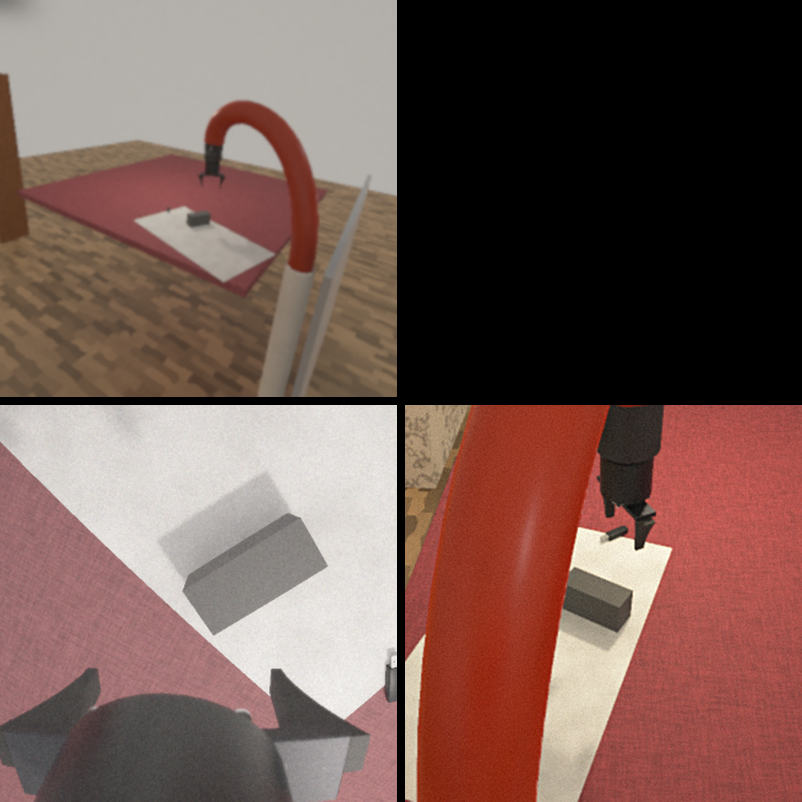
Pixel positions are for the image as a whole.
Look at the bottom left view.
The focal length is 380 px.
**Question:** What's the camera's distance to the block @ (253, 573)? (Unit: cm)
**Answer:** About 23.7 centimetres.

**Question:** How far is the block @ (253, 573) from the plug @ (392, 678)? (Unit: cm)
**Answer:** About 17.0 centimetres.

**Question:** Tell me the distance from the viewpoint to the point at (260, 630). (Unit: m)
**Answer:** About 0.298 metres.

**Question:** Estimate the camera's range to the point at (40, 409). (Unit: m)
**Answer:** About 0.253 metres.

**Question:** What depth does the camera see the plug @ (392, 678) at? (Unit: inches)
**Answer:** About 11.6 inches.

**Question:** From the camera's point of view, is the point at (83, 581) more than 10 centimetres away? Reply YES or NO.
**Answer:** YES.

